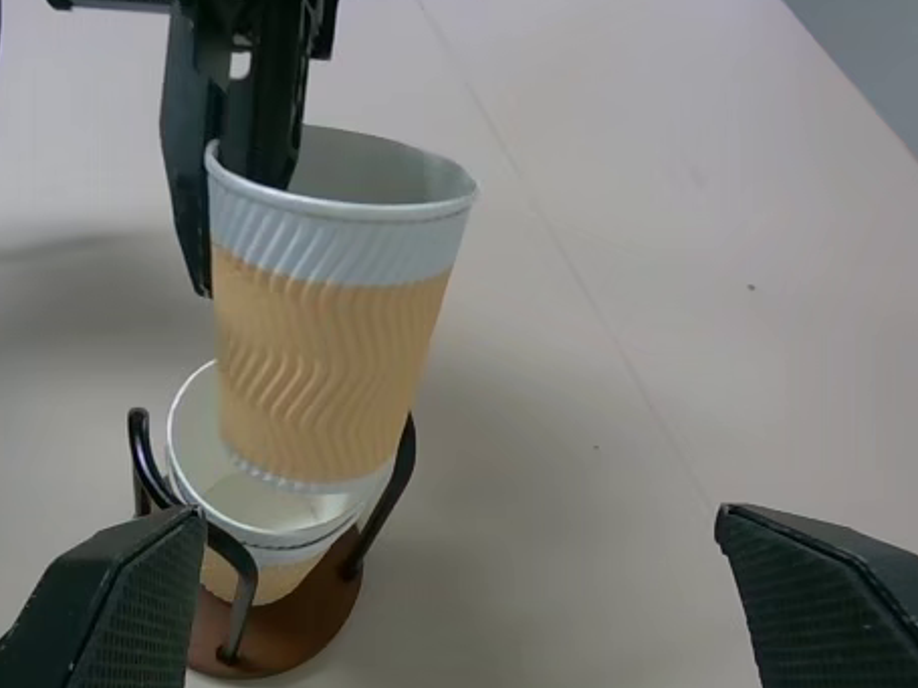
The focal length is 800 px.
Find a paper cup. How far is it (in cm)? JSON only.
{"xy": [331, 267], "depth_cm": 18.1}
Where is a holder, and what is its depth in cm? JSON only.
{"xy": [295, 628], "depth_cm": 33.3}
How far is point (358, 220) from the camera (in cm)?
17.3
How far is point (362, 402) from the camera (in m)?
0.21
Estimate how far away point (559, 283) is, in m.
0.48
